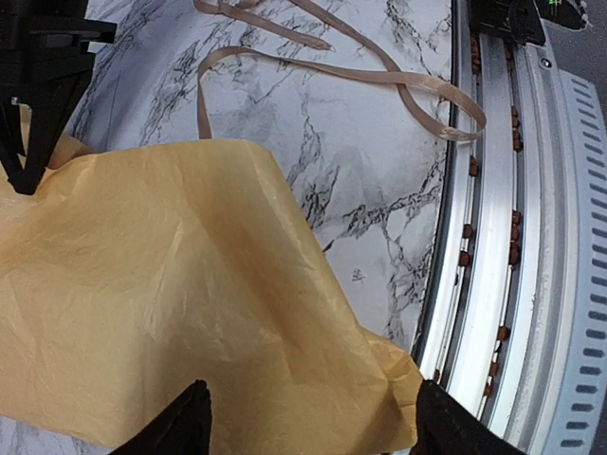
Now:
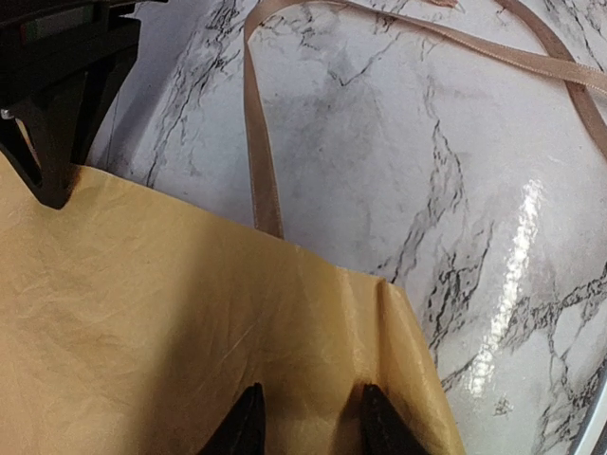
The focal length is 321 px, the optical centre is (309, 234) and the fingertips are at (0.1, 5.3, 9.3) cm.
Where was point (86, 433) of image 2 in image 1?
[72, 319]
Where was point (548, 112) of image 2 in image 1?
[381, 104]
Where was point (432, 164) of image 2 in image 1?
[302, 140]
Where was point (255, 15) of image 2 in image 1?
[206, 62]
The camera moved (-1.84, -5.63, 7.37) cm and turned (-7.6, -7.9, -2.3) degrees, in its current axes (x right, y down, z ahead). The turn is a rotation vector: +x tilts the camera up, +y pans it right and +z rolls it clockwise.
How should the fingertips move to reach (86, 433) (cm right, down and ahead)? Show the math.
Match in image 1: (72, 319)
Lens distortion: too large to triangulate
Depth ~ 9.4 cm
Right of the camera ~ -9.4 cm
Down from the camera ~ 8.4 cm
Offset = (right, down, depth) - fingertips = (-9.4, 8.4, 9.4) - (0.1, 5.3, 9.3) = (-9.5, 3.1, 0.1) cm
Is that point where the fingertips would close? no
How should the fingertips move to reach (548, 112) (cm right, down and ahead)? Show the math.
Match in image 1: (381, 104)
Lens distortion: too large to triangulate
Depth ~ 9.3 cm
Right of the camera ~ 9.2 cm
Down from the camera ~ -4.7 cm
Offset = (right, down, depth) - fingertips = (9.2, -4.7, 9.3) - (0.1, 5.3, 9.3) = (9.1, -10.0, 0.0) cm
Is that point where the fingertips would close? no
